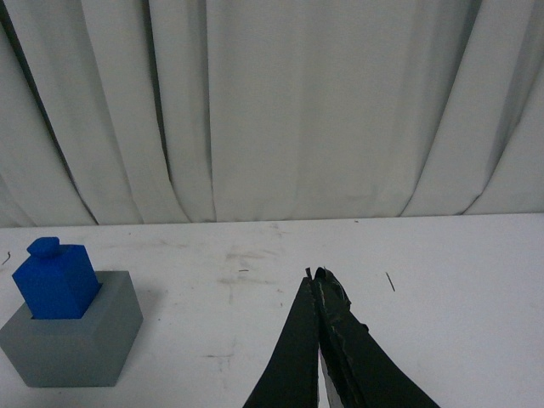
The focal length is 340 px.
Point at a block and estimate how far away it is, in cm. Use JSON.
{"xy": [57, 284], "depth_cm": 30.1}
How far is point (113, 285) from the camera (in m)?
0.364
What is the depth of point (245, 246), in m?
0.554
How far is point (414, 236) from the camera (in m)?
0.577
